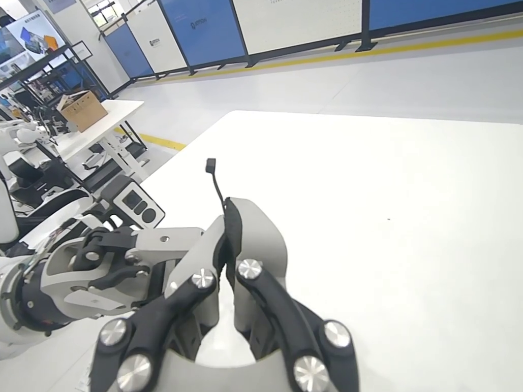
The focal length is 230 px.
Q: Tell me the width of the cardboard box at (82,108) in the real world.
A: Around 227 mm across.
